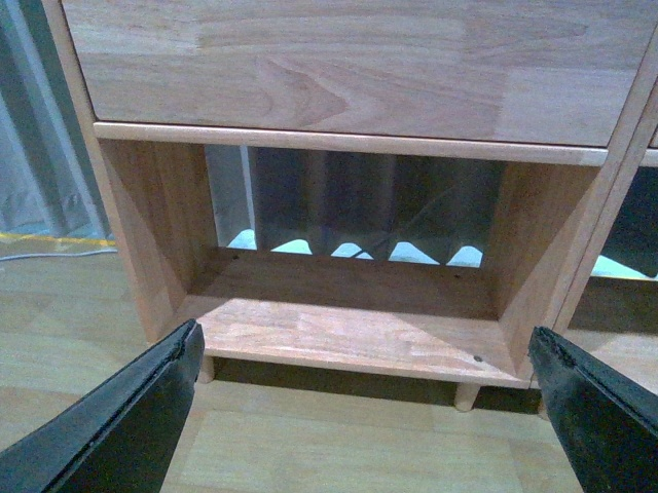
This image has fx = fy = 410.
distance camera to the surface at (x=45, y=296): 98 cm
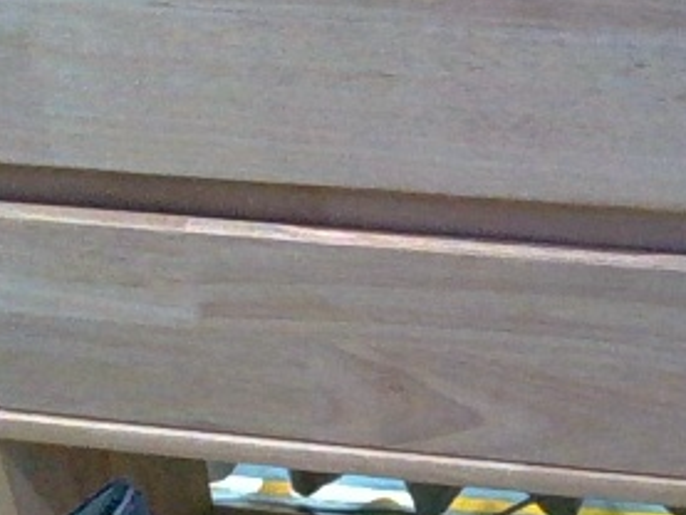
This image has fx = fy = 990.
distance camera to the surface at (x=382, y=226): 49 cm
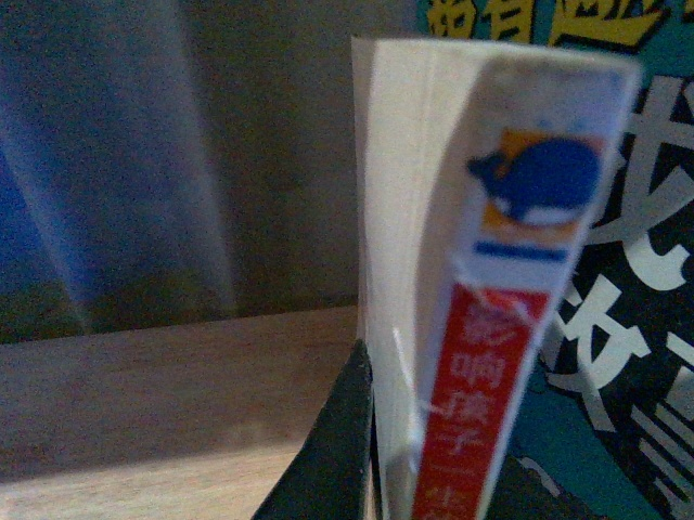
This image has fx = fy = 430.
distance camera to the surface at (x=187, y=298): 43 cm
